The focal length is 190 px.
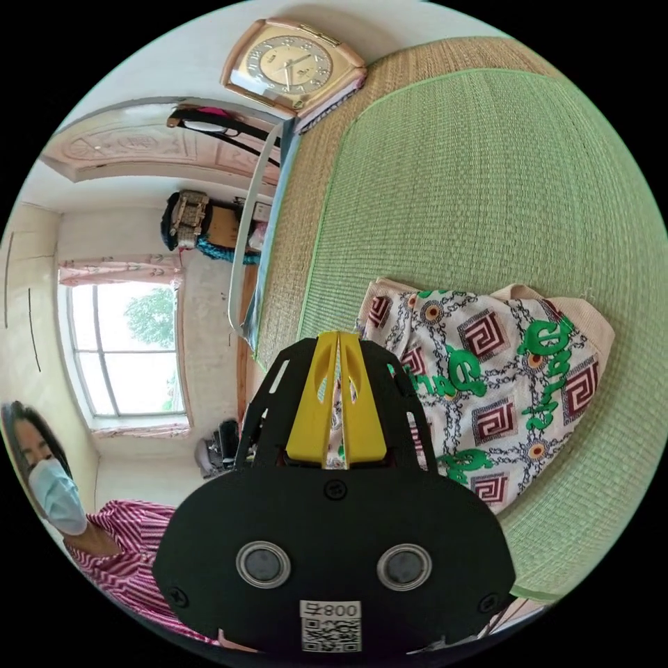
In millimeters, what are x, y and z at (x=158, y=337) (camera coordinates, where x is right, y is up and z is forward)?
(-2079, 64, 1792)

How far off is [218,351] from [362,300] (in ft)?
8.130

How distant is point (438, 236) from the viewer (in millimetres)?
157

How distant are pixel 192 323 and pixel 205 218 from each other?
47.19 inches

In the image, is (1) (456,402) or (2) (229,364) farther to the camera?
(2) (229,364)

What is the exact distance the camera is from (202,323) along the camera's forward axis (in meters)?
1.996

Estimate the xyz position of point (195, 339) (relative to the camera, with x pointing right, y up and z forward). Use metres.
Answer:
(-1.620, 0.031, 2.004)

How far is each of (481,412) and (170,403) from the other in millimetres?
3205

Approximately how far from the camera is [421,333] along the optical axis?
17.0 centimetres

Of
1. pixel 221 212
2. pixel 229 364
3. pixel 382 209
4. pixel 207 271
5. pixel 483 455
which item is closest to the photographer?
pixel 483 455

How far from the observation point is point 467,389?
0.135 m

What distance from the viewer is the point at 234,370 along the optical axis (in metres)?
2.457

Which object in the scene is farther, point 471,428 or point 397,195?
point 397,195

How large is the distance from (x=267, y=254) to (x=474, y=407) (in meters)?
0.573

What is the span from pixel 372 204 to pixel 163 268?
2279 mm

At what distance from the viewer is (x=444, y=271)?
0.156 m

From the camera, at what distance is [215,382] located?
234.1 cm

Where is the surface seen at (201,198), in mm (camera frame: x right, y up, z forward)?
(-1034, 1143, 1088)

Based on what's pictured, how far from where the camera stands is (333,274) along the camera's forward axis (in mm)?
284

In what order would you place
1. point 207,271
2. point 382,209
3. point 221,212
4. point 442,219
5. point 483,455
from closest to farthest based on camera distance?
point 483,455, point 442,219, point 382,209, point 221,212, point 207,271

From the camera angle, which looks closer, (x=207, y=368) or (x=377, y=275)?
(x=377, y=275)

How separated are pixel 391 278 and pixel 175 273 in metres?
2.298

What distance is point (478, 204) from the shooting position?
0.120 metres
